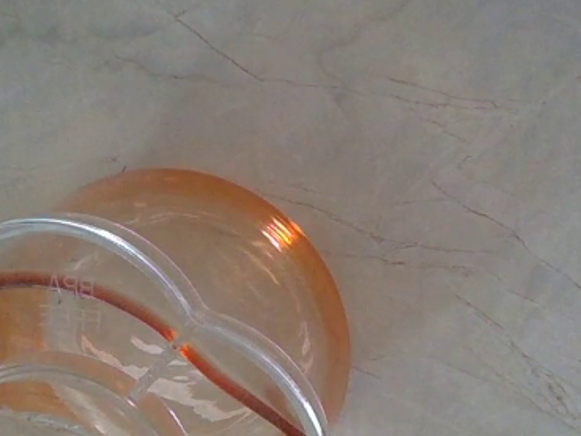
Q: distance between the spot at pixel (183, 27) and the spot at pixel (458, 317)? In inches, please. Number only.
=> 4.6
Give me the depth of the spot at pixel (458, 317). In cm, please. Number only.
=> 18.2
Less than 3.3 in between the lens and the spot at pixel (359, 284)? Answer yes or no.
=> no
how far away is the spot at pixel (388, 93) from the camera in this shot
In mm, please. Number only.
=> 178
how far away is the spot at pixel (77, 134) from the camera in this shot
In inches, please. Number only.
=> 7.4
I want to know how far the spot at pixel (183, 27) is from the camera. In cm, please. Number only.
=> 18.2
